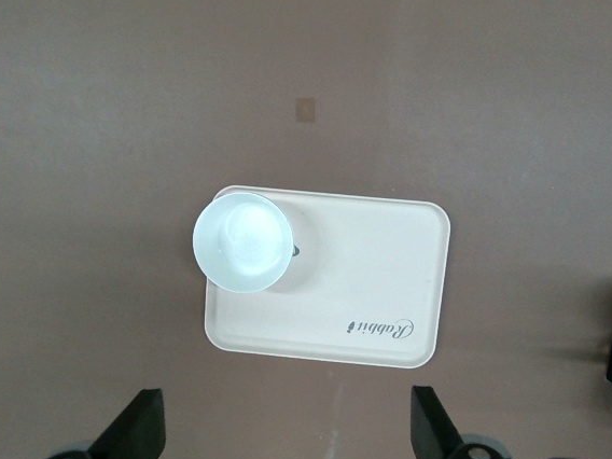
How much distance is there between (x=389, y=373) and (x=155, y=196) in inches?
15.32

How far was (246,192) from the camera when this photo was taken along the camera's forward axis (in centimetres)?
49.1

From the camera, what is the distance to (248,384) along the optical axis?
0.570 metres

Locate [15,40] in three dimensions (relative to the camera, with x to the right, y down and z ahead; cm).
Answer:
(-37.1, -24.2, 54.3)

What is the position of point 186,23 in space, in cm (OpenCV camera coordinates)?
(-14.8, -25.7, 52.6)

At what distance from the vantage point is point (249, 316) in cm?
55.8

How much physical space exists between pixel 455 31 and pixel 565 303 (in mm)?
371

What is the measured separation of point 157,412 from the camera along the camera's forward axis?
145 mm

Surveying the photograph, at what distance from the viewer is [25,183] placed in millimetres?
562

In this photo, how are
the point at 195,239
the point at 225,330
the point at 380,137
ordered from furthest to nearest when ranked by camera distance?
1. the point at 225,330
2. the point at 380,137
3. the point at 195,239

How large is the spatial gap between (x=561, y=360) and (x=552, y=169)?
251 millimetres

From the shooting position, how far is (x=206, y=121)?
53.7 centimetres

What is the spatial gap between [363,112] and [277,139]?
113 millimetres

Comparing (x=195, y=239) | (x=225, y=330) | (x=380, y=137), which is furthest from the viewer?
(x=225, y=330)

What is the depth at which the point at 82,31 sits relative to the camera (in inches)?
21.11

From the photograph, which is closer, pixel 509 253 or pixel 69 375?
pixel 509 253

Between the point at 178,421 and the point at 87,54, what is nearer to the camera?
the point at 87,54

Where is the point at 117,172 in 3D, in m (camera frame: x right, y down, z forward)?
(-0.246, -0.074, 0.552)

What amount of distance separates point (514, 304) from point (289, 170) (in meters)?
0.340

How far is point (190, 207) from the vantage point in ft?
1.805

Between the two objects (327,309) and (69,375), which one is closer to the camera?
(327,309)

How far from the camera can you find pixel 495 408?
0.549 m

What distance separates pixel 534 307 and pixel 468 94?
28.7cm
